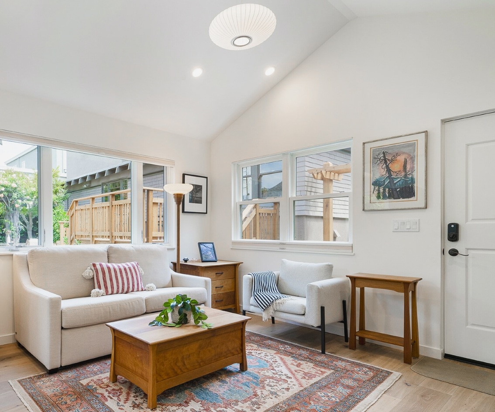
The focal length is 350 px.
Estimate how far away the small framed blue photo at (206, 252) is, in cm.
446.5
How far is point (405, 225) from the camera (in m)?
3.074
